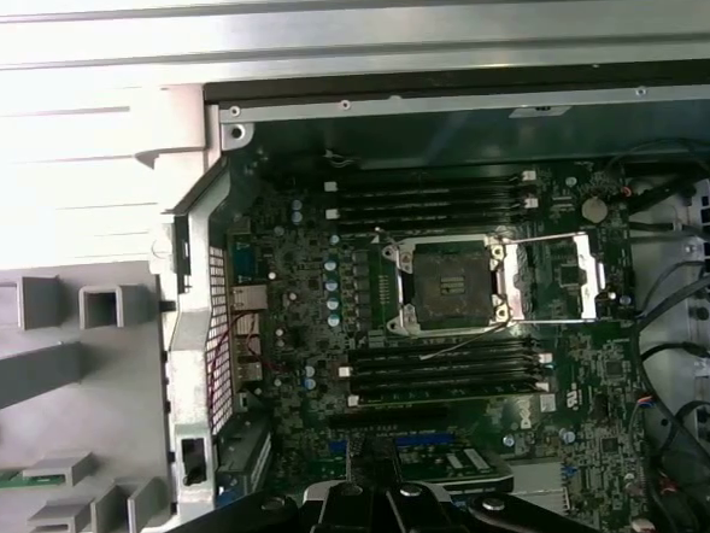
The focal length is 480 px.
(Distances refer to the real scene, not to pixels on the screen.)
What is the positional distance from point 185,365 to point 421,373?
0.660 ft

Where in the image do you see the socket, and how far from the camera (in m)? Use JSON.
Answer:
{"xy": [449, 286], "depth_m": 0.365}

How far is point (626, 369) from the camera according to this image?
372mm

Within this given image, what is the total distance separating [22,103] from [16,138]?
29 mm

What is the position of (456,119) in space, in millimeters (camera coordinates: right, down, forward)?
(50, -73, 240)

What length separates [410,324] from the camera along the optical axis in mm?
361

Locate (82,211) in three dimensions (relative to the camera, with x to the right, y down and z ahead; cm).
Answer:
(-21.8, -4.4, 37.5)

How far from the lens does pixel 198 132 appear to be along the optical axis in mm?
211

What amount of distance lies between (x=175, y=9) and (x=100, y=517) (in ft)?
1.29

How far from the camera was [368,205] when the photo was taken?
364mm

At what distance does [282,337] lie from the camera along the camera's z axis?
356 mm

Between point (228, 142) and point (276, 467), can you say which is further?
point (276, 467)

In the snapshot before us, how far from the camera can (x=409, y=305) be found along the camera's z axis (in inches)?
14.25

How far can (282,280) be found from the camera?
0.36m

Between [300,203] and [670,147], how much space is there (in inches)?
10.85

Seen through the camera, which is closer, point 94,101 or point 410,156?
point 410,156

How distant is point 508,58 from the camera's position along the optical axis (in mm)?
396

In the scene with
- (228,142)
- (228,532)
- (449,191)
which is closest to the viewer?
(228,532)
